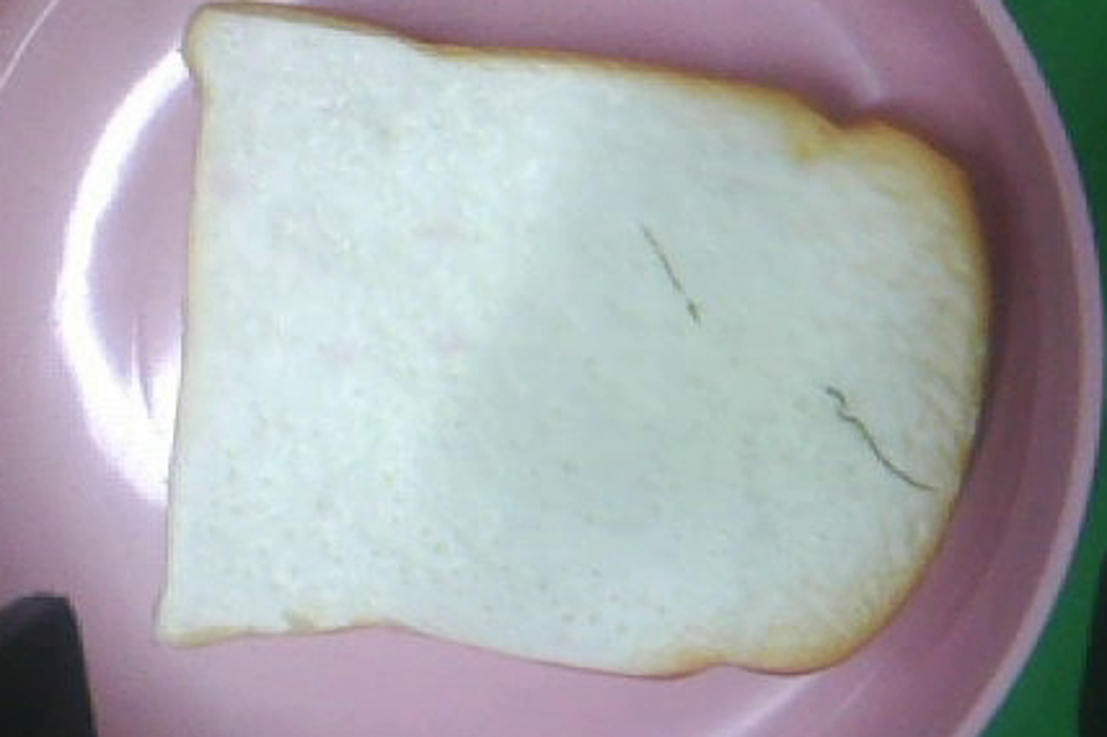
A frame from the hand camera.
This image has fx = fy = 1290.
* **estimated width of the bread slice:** 13 centimeters
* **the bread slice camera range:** 21 centimeters
